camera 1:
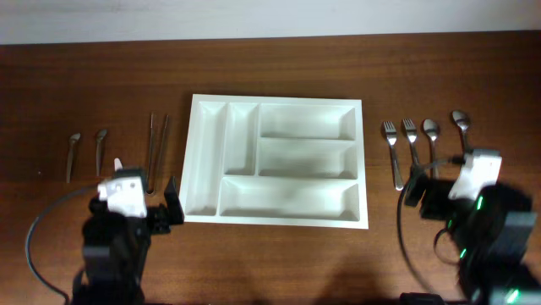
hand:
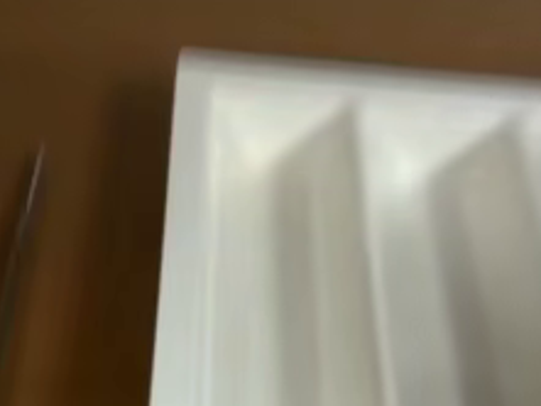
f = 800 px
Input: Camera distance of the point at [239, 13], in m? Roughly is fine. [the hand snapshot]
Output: 0.54
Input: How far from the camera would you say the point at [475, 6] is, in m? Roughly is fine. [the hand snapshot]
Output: 0.58
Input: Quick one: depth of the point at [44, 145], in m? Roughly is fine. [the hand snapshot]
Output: 0.44
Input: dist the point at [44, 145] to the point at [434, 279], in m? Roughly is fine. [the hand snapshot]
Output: 0.22
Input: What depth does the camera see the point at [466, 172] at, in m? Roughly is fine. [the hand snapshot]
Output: 0.46
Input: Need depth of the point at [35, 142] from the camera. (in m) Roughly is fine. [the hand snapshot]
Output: 0.44
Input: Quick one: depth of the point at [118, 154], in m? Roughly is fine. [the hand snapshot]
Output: 0.44
